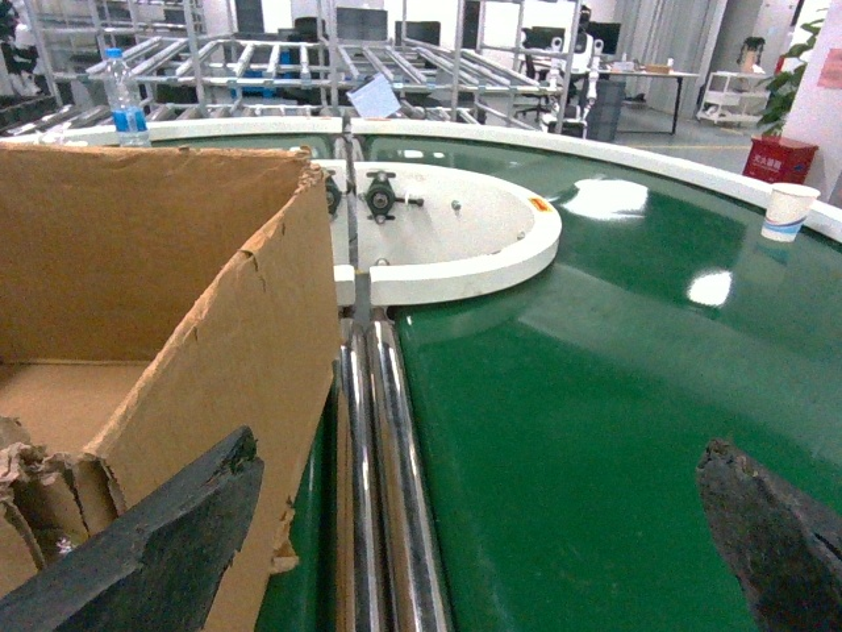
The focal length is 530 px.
How long would a straight line from the paper cup to the white hub be, in cm? Leave out the unit.
57.6
What depth would a depth sensor at the camera report for the paper cup, in cm? Leave out the unit.
88.8
Can you estimate how long the paper cup is, in cm? Leave out the unit.
9.9
depth of the white hub
Answer in cm. Leave out the unit.
106.0
